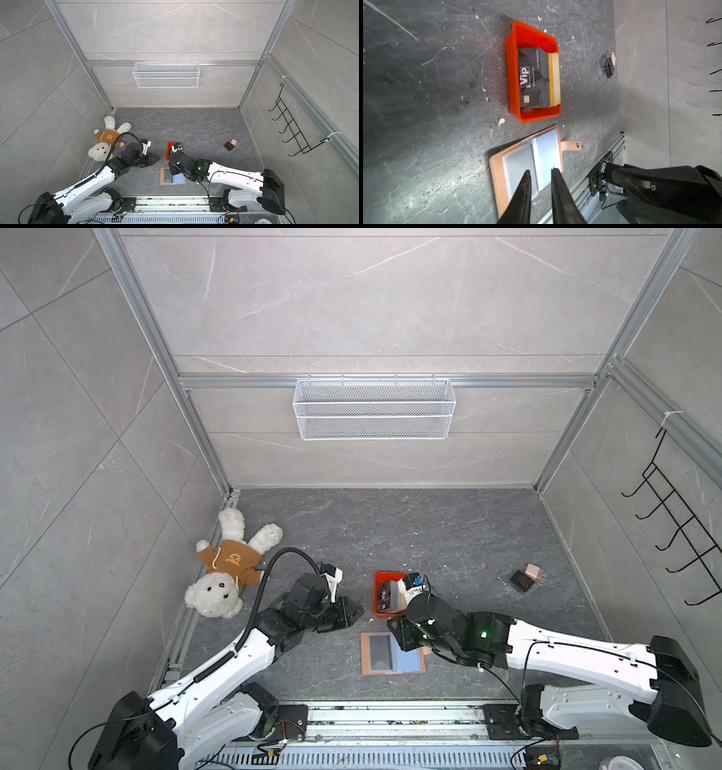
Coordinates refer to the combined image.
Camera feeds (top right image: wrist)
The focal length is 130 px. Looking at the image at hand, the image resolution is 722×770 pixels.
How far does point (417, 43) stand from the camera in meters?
0.132

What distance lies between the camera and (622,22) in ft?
2.029

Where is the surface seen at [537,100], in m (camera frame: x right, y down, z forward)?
(-0.008, -0.009, 0.200)

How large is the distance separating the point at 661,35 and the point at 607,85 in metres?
0.313

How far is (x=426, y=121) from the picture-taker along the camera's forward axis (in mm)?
136

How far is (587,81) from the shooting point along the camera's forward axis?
0.398 m

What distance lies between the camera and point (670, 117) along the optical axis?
541mm

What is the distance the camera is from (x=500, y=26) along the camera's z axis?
0.197 meters

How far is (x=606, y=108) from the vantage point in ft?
1.665

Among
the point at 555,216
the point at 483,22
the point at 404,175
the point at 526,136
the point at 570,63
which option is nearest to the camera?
the point at 555,216

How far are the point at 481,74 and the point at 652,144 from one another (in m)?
0.772

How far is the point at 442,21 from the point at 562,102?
24.5cm

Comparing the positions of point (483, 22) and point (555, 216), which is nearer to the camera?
point (555, 216)

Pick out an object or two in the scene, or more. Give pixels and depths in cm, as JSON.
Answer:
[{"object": "orange tray", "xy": [512, 81], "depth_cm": 17.9}, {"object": "credit cards", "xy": [533, 77], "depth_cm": 19.9}]

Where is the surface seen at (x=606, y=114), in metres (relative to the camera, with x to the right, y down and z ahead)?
(0.260, 0.031, 0.506)

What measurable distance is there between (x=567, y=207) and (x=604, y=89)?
0.509 meters

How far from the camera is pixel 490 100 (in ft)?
0.605

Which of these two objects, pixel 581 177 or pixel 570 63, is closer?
pixel 570 63
